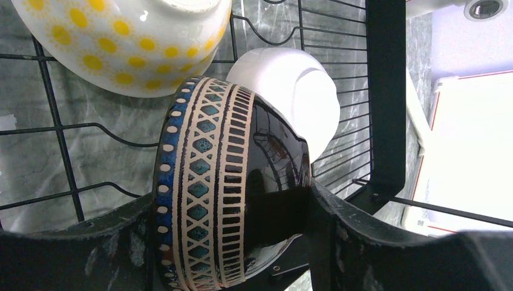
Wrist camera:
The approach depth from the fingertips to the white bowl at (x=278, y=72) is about 7.6 centimetres.
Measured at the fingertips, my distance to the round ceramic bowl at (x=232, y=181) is 5.6 centimetres.
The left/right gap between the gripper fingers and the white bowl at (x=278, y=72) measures 2.1 centimetres to the right.
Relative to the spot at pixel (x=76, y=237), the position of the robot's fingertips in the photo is higher.
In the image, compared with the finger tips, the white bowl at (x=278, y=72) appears higher.
